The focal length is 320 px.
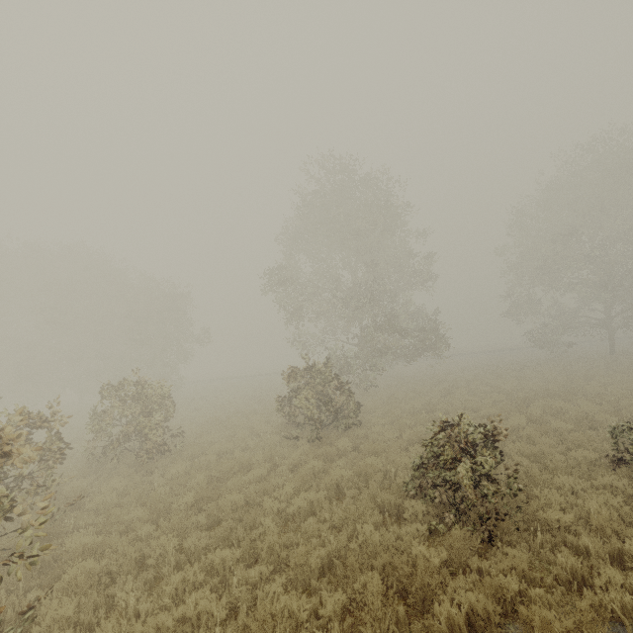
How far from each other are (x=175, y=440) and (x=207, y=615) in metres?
11.8

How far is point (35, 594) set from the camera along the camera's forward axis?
5.25 m

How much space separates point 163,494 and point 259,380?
3338 cm

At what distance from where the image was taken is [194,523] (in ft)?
24.4

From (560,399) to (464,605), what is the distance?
45.9 ft

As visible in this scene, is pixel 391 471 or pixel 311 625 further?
pixel 391 471

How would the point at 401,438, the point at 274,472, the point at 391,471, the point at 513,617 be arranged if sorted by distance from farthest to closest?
the point at 401,438 → the point at 274,472 → the point at 391,471 → the point at 513,617

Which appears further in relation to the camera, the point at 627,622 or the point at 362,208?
the point at 362,208

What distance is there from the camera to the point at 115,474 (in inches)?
448

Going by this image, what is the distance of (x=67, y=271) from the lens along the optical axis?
108ft

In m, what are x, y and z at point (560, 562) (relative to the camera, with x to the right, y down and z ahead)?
(3.90, 3.93, 5.07)

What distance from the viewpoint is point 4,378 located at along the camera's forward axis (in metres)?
29.6

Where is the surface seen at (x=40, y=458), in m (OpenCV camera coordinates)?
(-7.01, 3.60, 8.02)

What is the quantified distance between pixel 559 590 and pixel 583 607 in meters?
1.14

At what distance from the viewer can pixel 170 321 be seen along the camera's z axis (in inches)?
1142

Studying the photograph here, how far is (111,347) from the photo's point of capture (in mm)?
34562

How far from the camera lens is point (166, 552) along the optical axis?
659 centimetres

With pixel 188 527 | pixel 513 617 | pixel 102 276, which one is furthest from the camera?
pixel 102 276

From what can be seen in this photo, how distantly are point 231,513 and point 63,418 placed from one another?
530 cm

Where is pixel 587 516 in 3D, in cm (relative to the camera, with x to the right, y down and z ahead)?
(534, 395, 625)

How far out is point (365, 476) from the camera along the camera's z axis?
9250 millimetres

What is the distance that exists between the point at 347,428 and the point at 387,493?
21.0ft
